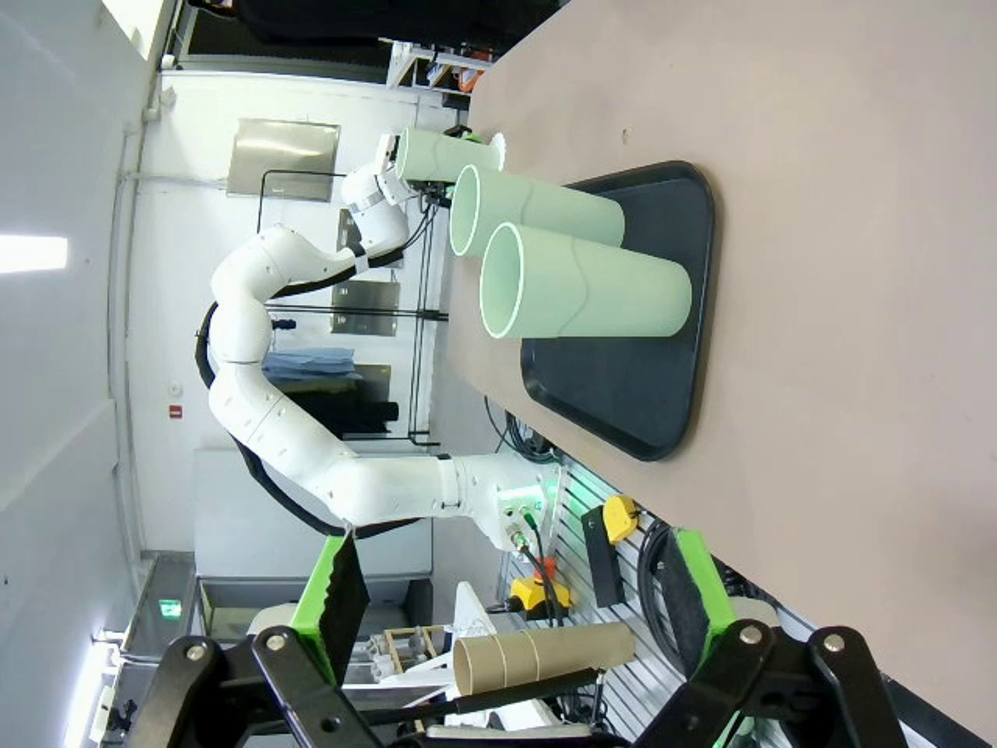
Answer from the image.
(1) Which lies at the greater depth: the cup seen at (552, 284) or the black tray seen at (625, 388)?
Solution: My answer is the black tray.
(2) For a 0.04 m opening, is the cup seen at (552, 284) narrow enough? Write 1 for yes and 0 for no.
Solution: 0
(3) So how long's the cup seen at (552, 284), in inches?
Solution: Maybe 6.8 in.
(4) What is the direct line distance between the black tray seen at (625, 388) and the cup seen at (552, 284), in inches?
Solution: Close to 7.3 in.
